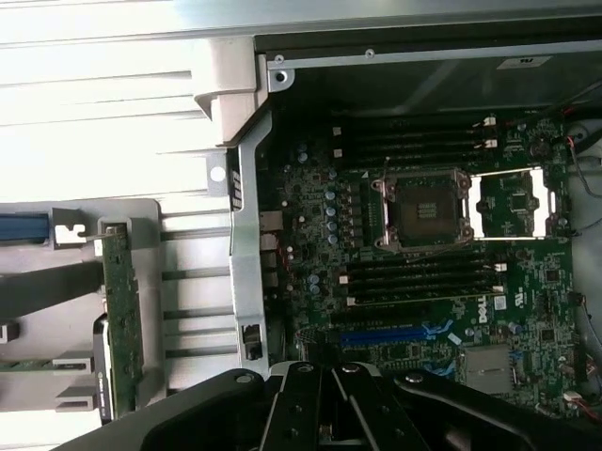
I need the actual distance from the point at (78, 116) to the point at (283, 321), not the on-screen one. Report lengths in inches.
About 11.2 inches, straight-line.
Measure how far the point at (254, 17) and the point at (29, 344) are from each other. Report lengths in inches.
That's roughly 15.4 inches.
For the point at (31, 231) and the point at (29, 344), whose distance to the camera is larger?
Probably the point at (29, 344).
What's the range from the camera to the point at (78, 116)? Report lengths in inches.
That's 14.3 inches.
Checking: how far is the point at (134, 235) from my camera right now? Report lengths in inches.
Close to 13.0 inches.
